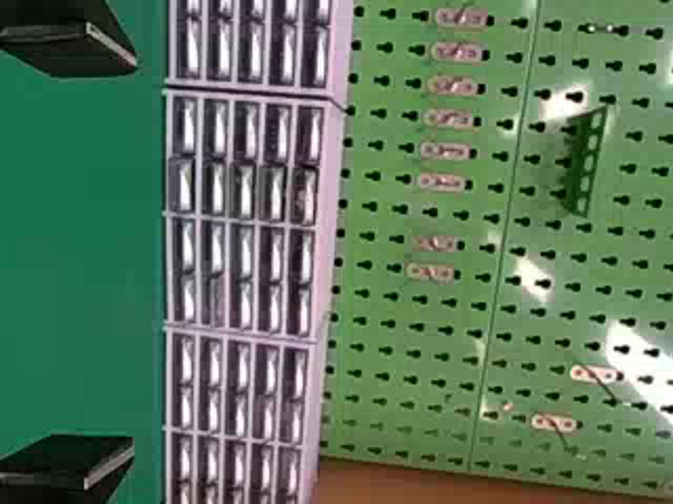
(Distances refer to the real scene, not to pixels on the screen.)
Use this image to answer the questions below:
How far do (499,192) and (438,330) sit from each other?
0.255m

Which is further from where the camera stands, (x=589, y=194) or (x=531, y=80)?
(x=531, y=80)

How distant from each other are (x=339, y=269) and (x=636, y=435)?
596 millimetres

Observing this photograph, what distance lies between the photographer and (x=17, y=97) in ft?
1.412

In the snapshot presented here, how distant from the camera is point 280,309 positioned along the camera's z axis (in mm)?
647

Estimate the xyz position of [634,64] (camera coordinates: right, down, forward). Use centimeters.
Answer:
(44.7, -28.4, 65.4)

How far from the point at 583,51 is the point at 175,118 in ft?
1.970

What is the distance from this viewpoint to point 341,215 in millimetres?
763

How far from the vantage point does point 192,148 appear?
0.615 metres

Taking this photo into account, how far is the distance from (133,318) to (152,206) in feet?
0.484

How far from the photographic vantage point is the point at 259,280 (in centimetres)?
63.9

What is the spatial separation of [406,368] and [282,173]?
0.415 metres

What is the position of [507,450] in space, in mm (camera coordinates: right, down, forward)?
(309, 359, 795)

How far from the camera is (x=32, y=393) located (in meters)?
0.445

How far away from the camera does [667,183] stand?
67.6 centimetres

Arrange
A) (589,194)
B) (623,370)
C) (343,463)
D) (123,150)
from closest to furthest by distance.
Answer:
(123,150) → (589,194) → (623,370) → (343,463)

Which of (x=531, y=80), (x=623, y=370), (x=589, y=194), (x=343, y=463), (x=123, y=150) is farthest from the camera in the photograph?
(x=343, y=463)

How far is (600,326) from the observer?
0.730 meters

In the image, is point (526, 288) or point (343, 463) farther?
point (343, 463)

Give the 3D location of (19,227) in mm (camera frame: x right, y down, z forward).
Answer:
(-292, -22, 434)

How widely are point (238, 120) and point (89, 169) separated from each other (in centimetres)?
18.9

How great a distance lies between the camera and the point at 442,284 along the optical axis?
2.490ft

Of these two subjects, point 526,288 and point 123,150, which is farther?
point 526,288
